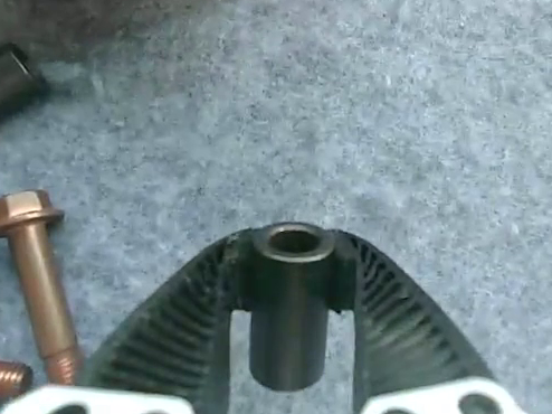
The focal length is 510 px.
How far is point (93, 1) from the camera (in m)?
0.168
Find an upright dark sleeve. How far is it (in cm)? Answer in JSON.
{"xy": [286, 314], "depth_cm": 10.8}
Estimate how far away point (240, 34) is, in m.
0.169
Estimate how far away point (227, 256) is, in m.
0.110
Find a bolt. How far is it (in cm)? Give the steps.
Position in the image: (36, 276)
Edge pixels: (19, 192), (43, 364)
Apparent span = sqrt((43 - 19)^2 + (364 - 192)^2) = 174 px
Physical span ≈ 4.6 cm
Distance = focal length * physical span / apparent span = 510 * 4.6 / 174 = 13.5 cm
